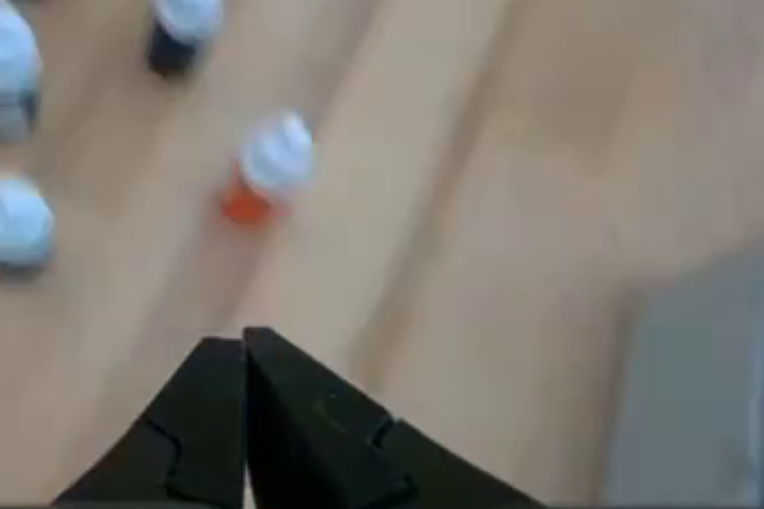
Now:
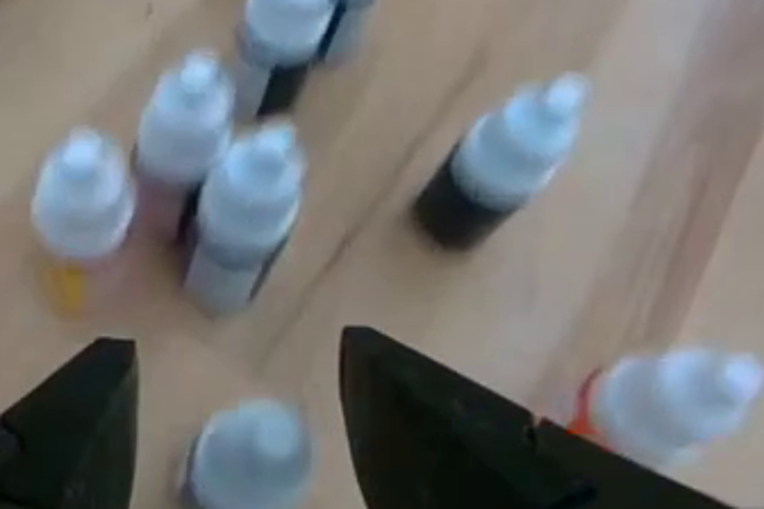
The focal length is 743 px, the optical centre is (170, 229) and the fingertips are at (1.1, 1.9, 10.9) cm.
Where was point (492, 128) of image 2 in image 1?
out of view
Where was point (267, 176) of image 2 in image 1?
[5, 40]
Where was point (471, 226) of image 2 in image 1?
[178, 61]
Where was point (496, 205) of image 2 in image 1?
[187, 43]
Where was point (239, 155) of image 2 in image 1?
out of view
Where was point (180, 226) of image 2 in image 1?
out of view
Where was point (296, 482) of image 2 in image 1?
[41, 213]
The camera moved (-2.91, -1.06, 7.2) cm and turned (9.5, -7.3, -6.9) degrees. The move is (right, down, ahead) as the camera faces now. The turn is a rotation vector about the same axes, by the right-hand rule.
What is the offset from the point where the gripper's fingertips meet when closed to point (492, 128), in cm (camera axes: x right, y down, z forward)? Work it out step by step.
Match in image 1: out of view, so can't triangulate
Depth by eye ≈ 14.2 cm
Right of the camera = (x - centre x) · depth / focal length = (492 - 170) · 14.2 / 743 = 6.2 cm
Down from the camera = (y - centre y) · depth / focal length = (128 - 229) · 14.2 / 743 = -1.9 cm
From the fingertips = (right, down, depth) - fingertips = (6.2, -1.9, 14.2) - (1.1, 1.9, 10.9) = (5.1, -3.8, 3.3) cm
If I closed now, would that point be between the fingertips? no
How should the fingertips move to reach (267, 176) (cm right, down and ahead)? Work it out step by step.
Match in image 1: (5, 40)
Lens distortion: small
With the camera's turn undone = (5, 40) rotated by (-9.5, 7.3, 6.9) degrees = (121, 157)
Parallax in x = 121 - 267 = -146 px
Pixels from centre = 121 - 170 = -49 px
Depth = (focal length · move right - pixels from centre · move ahead) / parallax = (743 · (-2.91) - (-49) · 7.2) / (-146) = (-2162.13 - (-352.8)) / (-146) = -1809.33 / (-146) = 12.4 cm
Right of the camera = (x - centre x) · depth / focal length = (267 - 170) · 12.4 / 743 = 1.6 cm
Down from the camera = (y - centre y) · depth / focal length = (176 - 229) · 12.4 / 743 = -0.9 cm
From the fingertips = (right, down, depth) - fingertips = (1.6, -0.9, 12.4) - (1.1, 1.9, 10.9) = (0.5, -2.8, 1.5) cm
If I closed now, would that point be between the fingertips? no
